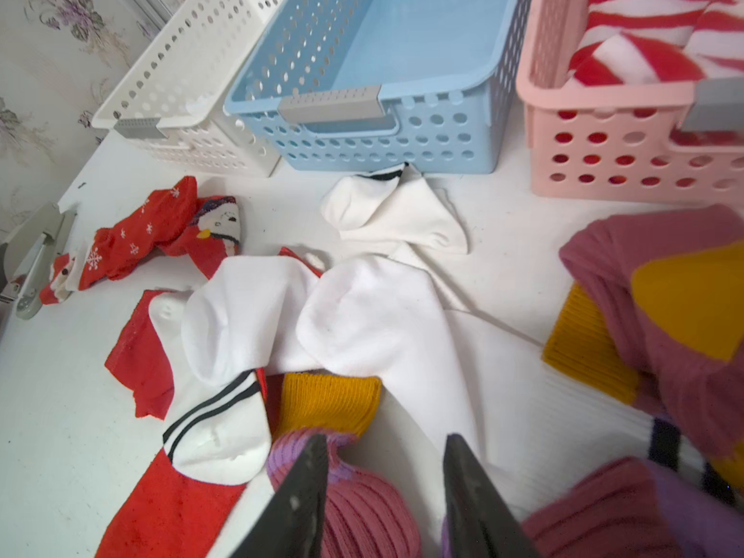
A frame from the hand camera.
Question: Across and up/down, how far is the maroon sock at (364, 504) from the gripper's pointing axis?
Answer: Left by 9 mm, down by 85 mm.

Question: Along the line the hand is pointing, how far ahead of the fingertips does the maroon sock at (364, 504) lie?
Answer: 33 mm.

